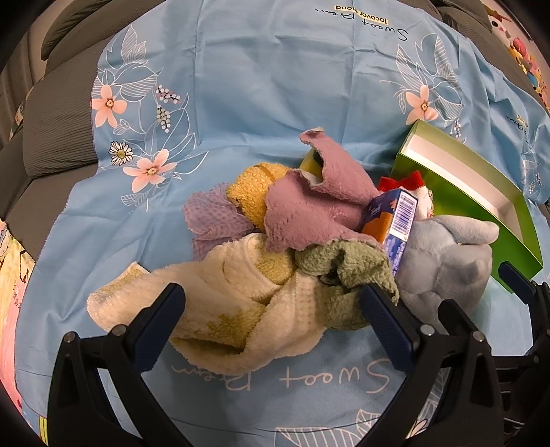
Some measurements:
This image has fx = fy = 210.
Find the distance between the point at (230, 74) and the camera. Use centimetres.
27.7 cm
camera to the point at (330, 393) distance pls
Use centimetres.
11.9 cm
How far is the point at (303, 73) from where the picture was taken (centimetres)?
27.3 cm
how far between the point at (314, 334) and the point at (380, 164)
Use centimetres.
27.7 cm
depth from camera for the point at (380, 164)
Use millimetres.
292 mm
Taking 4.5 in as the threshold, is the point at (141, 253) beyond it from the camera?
Yes
